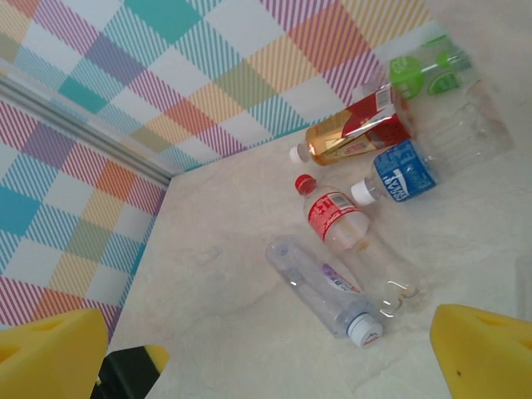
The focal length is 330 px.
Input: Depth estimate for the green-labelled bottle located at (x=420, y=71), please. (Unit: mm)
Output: ~411 millimetres
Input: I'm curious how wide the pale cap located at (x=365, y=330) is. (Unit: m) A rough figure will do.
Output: ~0.03 metres
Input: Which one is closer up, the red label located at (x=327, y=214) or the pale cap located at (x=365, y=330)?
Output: the pale cap
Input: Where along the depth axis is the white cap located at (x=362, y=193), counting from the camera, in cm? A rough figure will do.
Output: ~40 centimetres
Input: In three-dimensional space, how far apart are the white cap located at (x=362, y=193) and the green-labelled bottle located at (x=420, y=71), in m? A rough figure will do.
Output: ~0.17 metres
